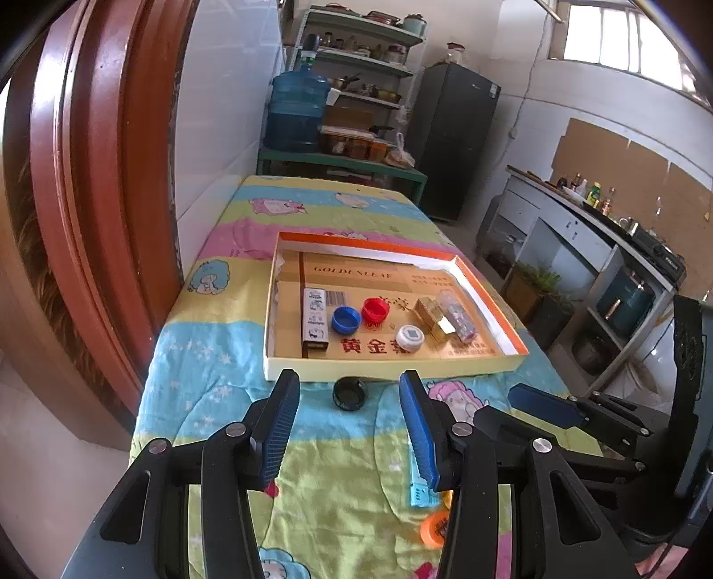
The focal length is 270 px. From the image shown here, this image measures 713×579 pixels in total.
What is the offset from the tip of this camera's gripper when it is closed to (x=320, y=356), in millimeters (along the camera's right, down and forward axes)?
(-29, 13, 126)

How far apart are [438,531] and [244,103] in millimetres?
794

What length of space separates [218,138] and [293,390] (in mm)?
441

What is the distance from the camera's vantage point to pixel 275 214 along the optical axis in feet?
1.622

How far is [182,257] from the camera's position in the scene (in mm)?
291

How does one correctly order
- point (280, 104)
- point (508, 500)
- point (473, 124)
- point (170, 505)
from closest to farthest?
point (170, 505) → point (508, 500) → point (280, 104) → point (473, 124)

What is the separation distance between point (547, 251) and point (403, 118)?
150.8cm

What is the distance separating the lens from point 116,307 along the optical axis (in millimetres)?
206

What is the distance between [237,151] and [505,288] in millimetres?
1493

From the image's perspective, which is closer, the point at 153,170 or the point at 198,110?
the point at 153,170

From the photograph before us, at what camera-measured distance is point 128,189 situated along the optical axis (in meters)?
0.153

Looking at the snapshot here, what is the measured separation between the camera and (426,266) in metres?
0.442

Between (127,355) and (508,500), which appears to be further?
(127,355)

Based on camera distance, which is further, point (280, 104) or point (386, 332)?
point (280, 104)

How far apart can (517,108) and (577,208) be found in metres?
1.508

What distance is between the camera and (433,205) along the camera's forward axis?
227.5 cm

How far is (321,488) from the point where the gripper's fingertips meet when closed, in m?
0.102

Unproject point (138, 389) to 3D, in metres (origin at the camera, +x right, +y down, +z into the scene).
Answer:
(-0.291, 0.116, 0.280)

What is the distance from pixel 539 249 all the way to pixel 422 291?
1390 mm

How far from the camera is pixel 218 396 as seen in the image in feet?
0.653

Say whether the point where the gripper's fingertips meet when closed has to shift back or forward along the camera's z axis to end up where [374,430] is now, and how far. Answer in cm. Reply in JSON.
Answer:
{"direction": "forward", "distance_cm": 8.0}

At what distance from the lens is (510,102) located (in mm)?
1649

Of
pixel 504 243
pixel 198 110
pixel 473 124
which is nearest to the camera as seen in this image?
pixel 198 110

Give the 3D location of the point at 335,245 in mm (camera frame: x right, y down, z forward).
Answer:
(-23, -88, 397)

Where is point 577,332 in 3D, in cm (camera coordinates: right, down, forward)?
(113.3, 13.5, 102.9)

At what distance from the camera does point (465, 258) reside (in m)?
0.535

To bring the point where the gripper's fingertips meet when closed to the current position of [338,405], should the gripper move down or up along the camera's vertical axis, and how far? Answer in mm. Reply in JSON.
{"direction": "down", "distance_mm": 48}
